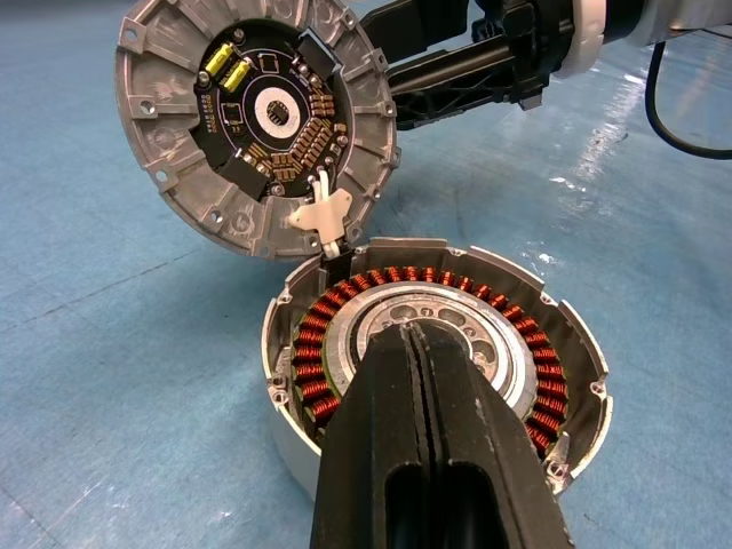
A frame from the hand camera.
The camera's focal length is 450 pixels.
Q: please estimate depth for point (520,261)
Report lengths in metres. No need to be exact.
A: 0.21 metres
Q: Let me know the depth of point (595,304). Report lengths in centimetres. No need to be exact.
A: 20 centimetres
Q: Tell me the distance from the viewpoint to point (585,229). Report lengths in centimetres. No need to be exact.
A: 24 centimetres
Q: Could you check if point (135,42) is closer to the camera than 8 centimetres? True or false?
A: false
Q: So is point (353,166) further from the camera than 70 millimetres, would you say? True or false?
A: true
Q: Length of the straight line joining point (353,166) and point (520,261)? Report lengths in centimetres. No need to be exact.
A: 10 centimetres
